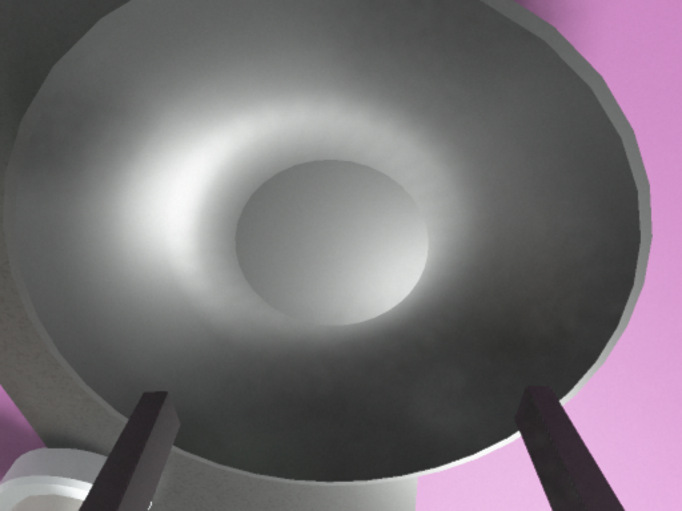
Input: Find the depth of the bowl at (328, 226).
A) 10.3 inches
B) 6.3 inches
C) 3.9 inches
Output: B
Input: What distance is the point at (252, 495) from the camera at?
A) 10.8 inches
B) 18.4 inches
Output: A
Input: What's the depth to the point at (468, 81)?
A) 1.7 inches
B) 2.8 inches
C) 4.5 inches
D) 7.4 inches
Output: C
Input: Quick one: depth of the point at (658, 200)?
A) 4.4 inches
B) 6.3 inches
C) 8.9 inches
D) 12.7 inches
Output: B
Input: How far is the point at (173, 457) to the bowl at (328, 226)?
A) 23.2 inches
B) 4.3 inches
C) 7.5 inches
D) 13.2 inches
Output: C
Input: whats closer to the camera the point at (328, 184) or the point at (173, 457)
A) the point at (328, 184)
B) the point at (173, 457)
Output: A
Input: the point at (554, 238) further from lens than the point at (315, 45)
A) No
B) Yes
Output: B
Input: Roughly how far is the point at (554, 238) from the point at (658, 200) in the actual scene?
A) 1.1 inches
B) 0.5 inches
C) 0.3 inches
D) 2.2 inches
Output: D
